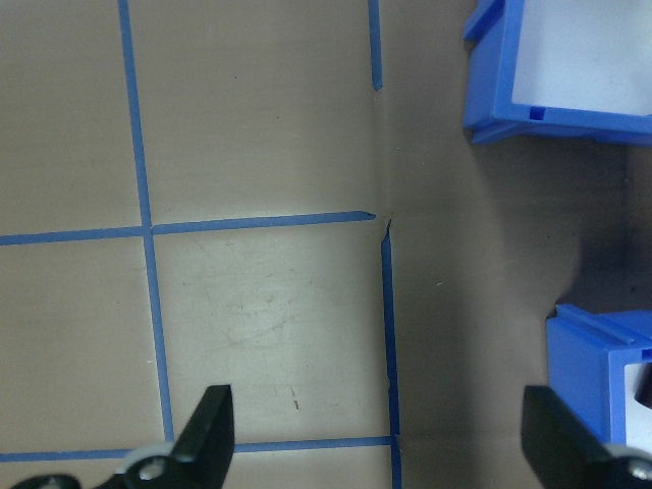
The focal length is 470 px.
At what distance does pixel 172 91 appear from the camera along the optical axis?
469 mm

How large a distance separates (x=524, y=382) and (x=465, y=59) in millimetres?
334

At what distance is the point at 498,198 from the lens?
0.472 m

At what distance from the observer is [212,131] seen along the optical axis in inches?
18.60

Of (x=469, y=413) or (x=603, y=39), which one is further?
(x=469, y=413)

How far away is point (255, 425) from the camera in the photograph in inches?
19.96

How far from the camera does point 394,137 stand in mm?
468

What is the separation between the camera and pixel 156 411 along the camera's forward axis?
50.9cm

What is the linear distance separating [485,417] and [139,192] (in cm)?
43.1

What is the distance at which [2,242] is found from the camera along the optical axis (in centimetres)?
49.2

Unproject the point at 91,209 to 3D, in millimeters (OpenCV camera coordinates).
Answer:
(-246, -37, 485)

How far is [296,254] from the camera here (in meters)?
0.484

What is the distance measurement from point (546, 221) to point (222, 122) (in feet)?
1.113

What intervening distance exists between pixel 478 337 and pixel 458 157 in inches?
7.33

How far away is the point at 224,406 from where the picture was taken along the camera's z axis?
0.132m

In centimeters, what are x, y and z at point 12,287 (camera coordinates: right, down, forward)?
(-33.6, 4.5, 49.7)

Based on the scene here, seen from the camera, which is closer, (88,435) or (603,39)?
(603,39)

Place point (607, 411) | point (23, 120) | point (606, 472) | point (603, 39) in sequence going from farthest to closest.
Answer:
point (23, 120)
point (603, 39)
point (607, 411)
point (606, 472)

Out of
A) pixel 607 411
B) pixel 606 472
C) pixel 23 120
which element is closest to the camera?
pixel 606 472

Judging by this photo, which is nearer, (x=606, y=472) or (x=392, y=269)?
(x=606, y=472)

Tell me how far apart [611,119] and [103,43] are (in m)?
0.457

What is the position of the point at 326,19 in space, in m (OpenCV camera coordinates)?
(-0.004, -0.218, 0.457)

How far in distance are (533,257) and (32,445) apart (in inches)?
22.67
